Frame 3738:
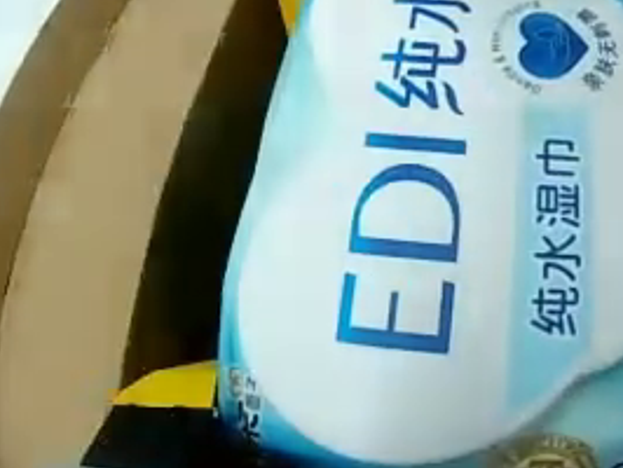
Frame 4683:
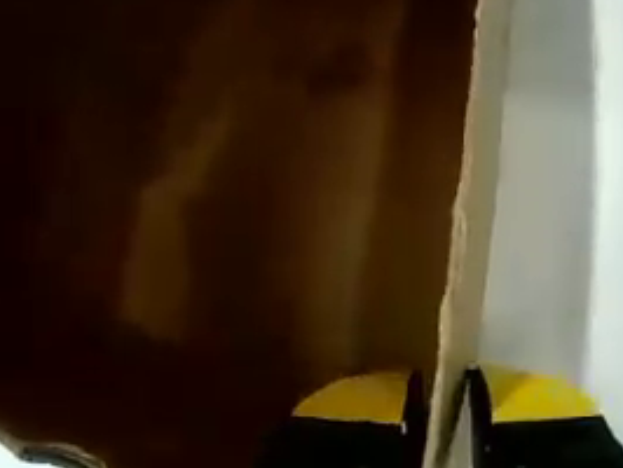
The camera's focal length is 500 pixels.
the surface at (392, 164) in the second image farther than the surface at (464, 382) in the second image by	6.7 centimetres
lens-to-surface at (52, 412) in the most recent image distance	15.3 centimetres
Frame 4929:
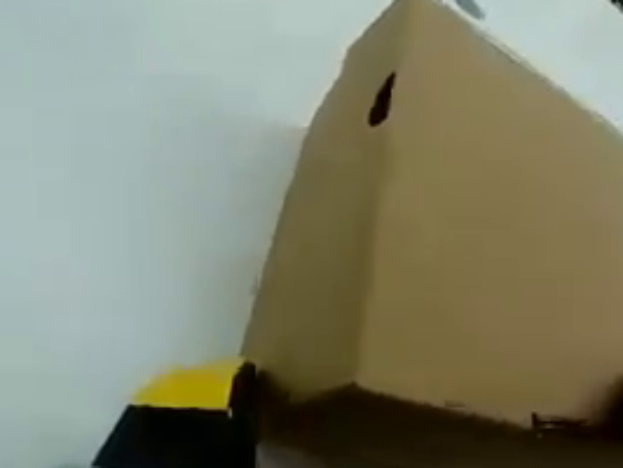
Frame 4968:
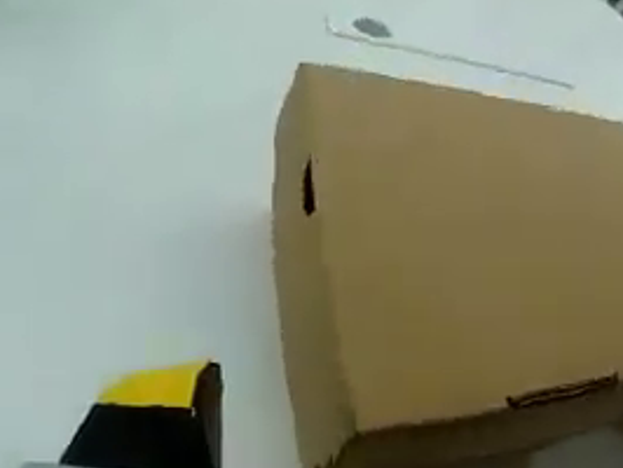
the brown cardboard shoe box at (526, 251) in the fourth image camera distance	15.4 centimetres
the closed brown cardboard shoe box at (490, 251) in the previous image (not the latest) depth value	11.1 centimetres
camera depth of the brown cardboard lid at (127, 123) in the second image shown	20.3 centimetres
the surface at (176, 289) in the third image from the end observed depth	19.1 centimetres
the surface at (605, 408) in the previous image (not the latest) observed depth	10.2 centimetres
